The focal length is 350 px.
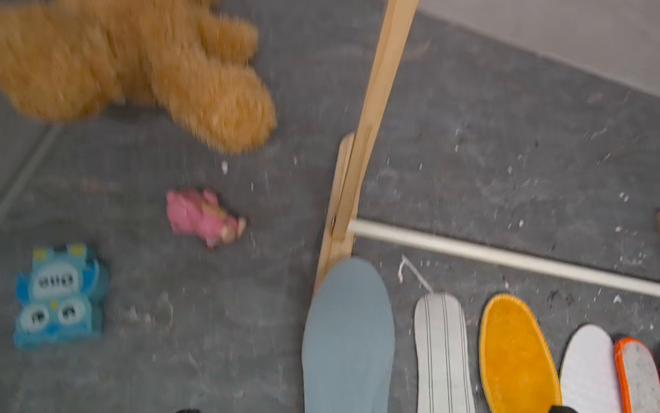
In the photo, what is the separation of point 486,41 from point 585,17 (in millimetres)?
153

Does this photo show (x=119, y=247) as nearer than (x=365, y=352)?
No

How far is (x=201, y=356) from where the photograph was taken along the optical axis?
299 mm

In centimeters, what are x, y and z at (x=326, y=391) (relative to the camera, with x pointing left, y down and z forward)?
(0.2, 14.7, 29.1)

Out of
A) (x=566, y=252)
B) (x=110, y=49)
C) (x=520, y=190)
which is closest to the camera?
(x=110, y=49)

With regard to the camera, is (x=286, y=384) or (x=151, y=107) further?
(x=151, y=107)

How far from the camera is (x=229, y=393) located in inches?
11.32

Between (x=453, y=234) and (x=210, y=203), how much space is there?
245 mm

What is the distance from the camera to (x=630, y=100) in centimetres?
50.0

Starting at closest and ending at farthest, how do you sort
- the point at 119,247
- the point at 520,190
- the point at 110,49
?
the point at 110,49, the point at 119,247, the point at 520,190

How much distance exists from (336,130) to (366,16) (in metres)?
0.195

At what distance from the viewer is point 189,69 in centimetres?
32.6

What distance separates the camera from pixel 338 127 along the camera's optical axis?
41.8 cm

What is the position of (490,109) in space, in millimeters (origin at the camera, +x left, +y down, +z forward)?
(-216, -120, 459)

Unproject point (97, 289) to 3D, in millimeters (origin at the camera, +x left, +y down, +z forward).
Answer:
(185, 64, 307)

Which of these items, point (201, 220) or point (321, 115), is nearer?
point (201, 220)

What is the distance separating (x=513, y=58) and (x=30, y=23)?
1.745 ft

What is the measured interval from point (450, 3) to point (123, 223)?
0.506 metres

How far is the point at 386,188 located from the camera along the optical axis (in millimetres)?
388

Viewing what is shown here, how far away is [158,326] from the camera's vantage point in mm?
307

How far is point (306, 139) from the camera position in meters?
0.405

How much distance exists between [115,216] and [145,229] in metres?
0.029

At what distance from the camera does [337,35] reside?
1.593 ft
